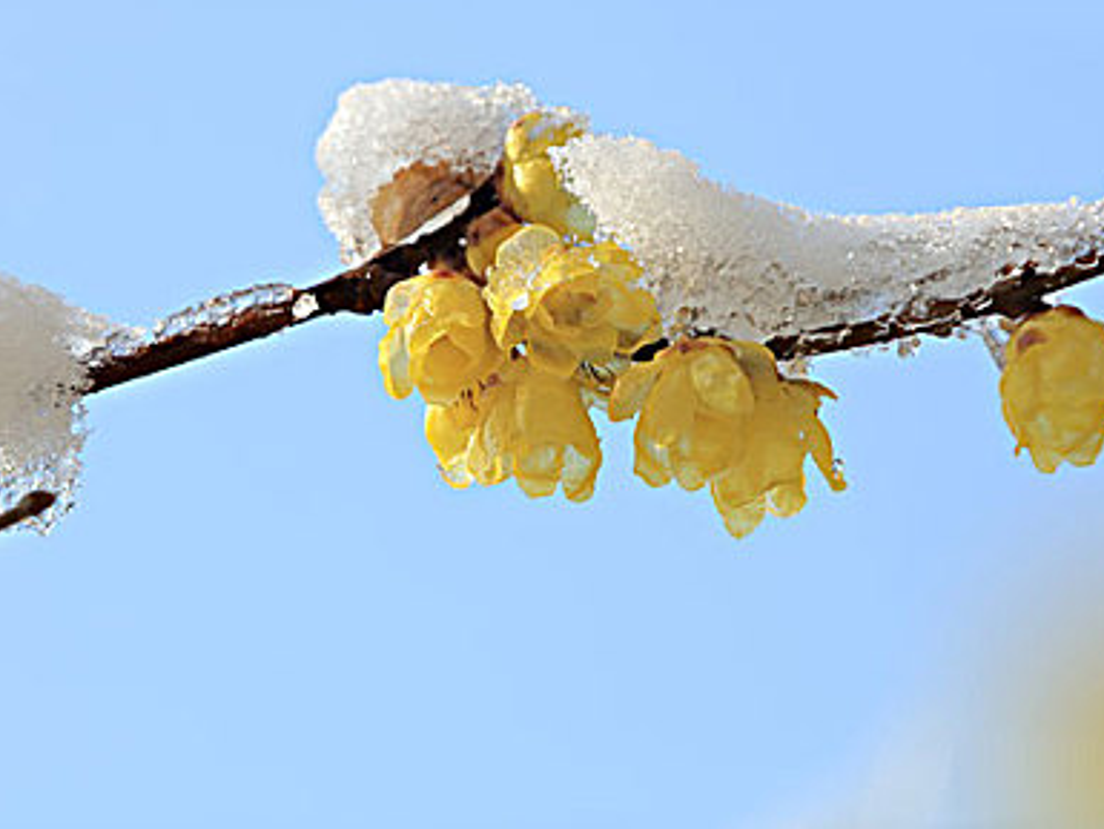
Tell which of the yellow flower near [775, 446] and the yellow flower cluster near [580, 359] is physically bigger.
That would be the yellow flower cluster.
